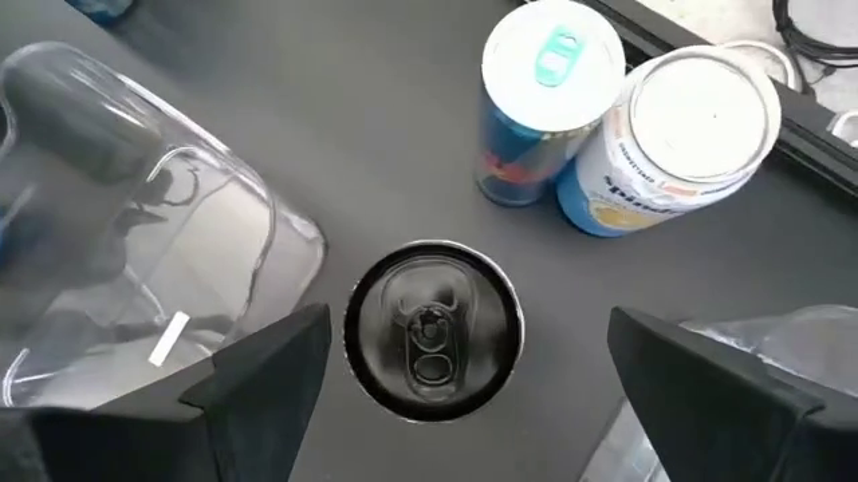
**Question:** Up or down, and how much, to bring the fingers in line with the can at 553,54 in the wrist camera picture in mm?
**Answer:** Estimate: 65 mm up.

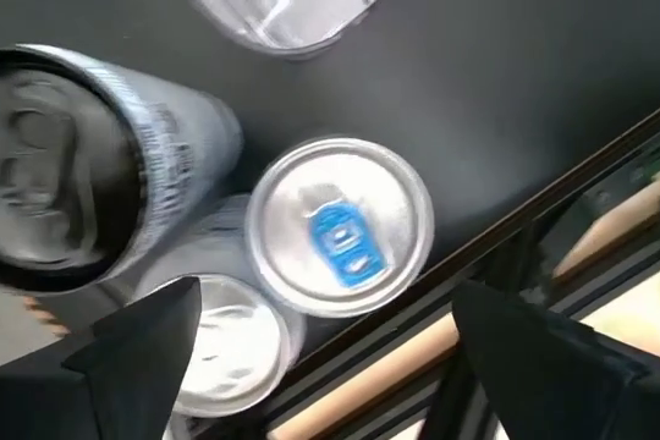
**Question:** Up or down, and how much, to bring the fingers in line with the silver-white soda can at 253,329 in the wrist camera picture in mm?
**Answer:** Estimate: 27 mm down.

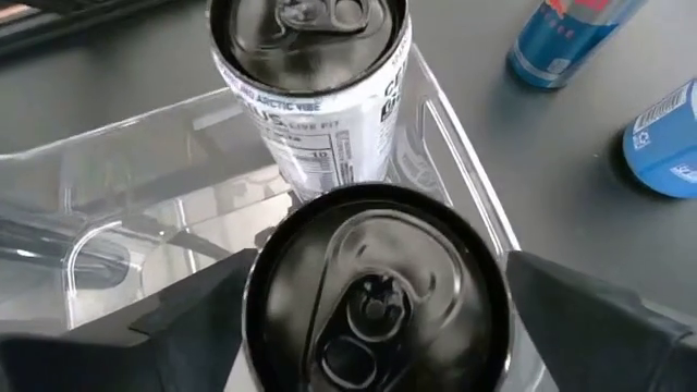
**Question:** Up or down, and how much, to bring the fingers in line with the dark-topped can at 310,54 in the wrist camera picture in mm?
**Answer:** Estimate: 59 mm up.

